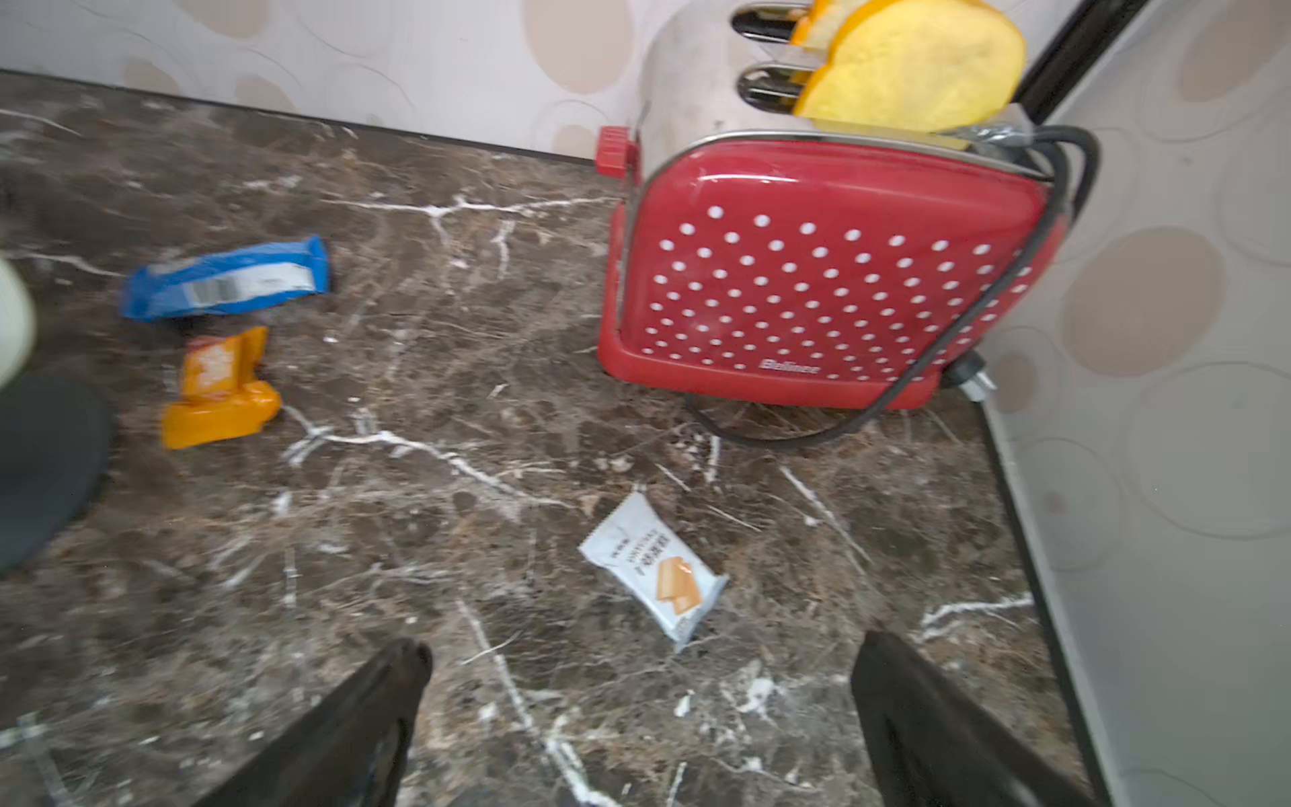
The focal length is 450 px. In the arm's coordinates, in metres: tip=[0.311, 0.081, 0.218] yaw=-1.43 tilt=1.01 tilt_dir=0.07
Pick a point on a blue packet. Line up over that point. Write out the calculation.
Blue packet: at (239, 281)
Where the gripper would land: (605, 678)
Error right in the picture ≈ -0.294 m
Error up in the picture ≈ 0.243 m
Picture right, in the arm's axes = (cos(yaw), sin(yaw)) = (cos(-1.43), sin(-1.43)) = (0.140, -0.990)
Picture up, in the arm's axes = (-sin(yaw), cos(yaw)) = (0.990, 0.140)
Move = error right * picture right + error up * picture up = -0.294 * (0.140, -0.990) + 0.243 * (0.990, 0.140) = (0.199, 0.325) m
New position = tip + move = (0.311, 0.081) + (0.199, 0.325) = (0.510, 0.406) m
Length of the move = sqrt(0.199^2 + 0.325^2) = 0.381 m
Lined up before the move (within 0.02 m)? 0.381 >= 0.02, so no
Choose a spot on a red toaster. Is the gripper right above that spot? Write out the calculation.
Red toaster: at (817, 261)
Where the gripper would land: (605, 678)
Error right in the picture ≈ 0.100 m
Error up in the picture ≈ 0.184 m
Picture right, in the arm's axes = (cos(yaw), sin(yaw)) = (cos(-1.43), sin(-1.43)) = (0.140, -0.990)
Picture up, in the arm's axes = (-sin(yaw), cos(yaw)) = (0.990, 0.140)
Move = error right * picture right + error up * picture up = 0.100 * (0.140, -0.990) + 0.184 * (0.990, 0.140) = (0.196, -0.073) m
New position = tip + move = (0.311, 0.081) + (0.196, -0.073) = (0.507, 0.008) m
Length of the move = sqrt(0.196^2 + (-0.073)^2) = 0.209 m
Lined up (within 0.02 m)? 0.209 >= 0.02, so no
